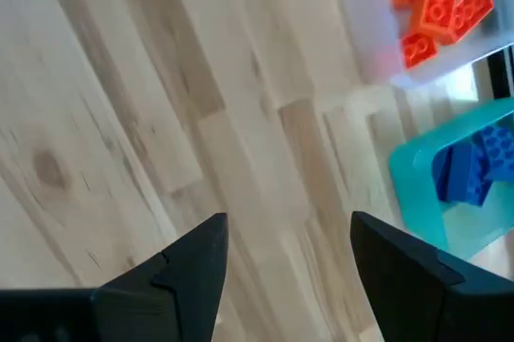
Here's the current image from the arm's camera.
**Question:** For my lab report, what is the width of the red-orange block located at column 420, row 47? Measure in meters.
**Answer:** Approximately 0.037 m.

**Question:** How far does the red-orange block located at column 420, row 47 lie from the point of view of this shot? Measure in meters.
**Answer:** Approximately 0.331 m.

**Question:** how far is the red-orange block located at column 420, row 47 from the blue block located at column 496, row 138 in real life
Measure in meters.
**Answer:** Approximately 0.140 m.

